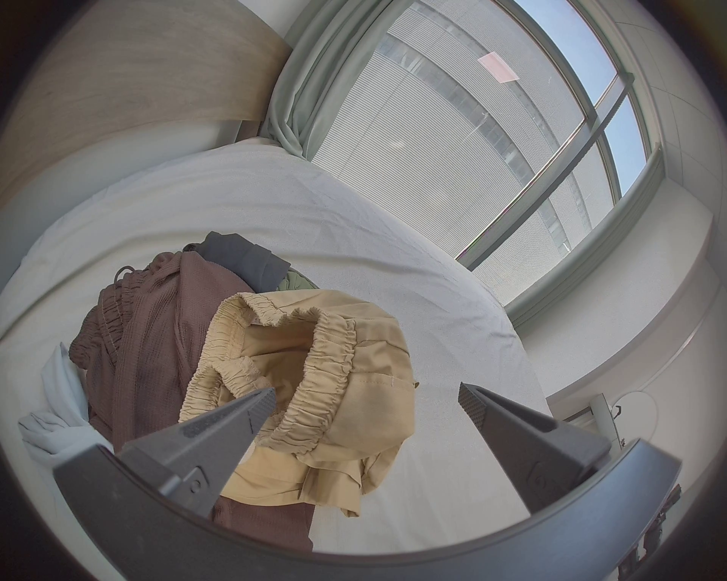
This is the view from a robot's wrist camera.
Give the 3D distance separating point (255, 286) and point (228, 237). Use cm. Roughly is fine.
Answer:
It's about 10 cm.
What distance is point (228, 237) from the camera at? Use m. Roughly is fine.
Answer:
0.25 m or so.
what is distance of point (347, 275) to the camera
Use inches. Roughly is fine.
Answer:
I'd estimate 17 in.
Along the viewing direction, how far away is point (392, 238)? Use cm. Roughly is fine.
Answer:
79 cm, roughly.
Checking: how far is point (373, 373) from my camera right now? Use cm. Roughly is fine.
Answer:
It's 12 cm away.
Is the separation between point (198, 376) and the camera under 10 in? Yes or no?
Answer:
yes
